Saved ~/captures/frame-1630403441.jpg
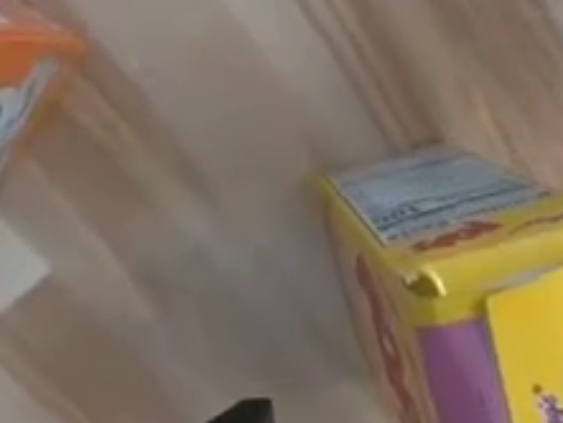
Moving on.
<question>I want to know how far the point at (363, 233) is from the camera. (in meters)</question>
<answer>0.176 m</answer>
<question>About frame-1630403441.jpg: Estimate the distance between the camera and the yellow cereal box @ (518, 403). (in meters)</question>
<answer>0.135 m</answer>
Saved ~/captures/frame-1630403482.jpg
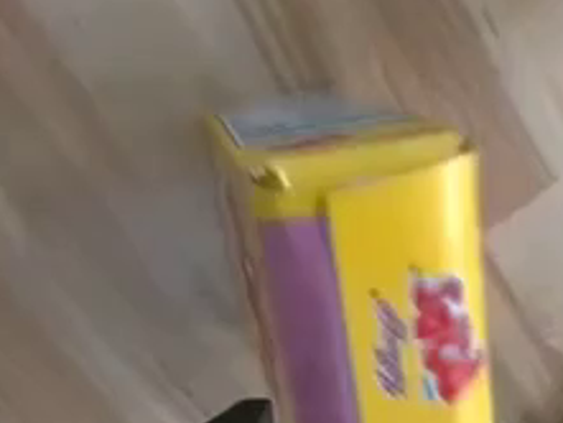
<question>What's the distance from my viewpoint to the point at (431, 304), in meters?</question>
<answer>0.145 m</answer>
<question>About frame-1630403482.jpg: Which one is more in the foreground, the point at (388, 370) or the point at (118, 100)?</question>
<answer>the point at (388, 370)</answer>
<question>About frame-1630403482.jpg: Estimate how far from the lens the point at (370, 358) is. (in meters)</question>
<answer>0.145 m</answer>
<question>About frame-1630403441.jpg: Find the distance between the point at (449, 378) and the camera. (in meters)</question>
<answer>0.136 m</answer>
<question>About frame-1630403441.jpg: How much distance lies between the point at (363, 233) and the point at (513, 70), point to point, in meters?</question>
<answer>0.106 m</answer>
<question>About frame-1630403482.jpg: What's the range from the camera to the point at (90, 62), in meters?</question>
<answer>0.252 m</answer>
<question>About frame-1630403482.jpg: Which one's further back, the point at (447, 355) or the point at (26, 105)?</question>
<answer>the point at (26, 105)</answer>
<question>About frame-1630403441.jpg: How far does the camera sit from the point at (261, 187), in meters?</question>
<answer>0.254 m</answer>
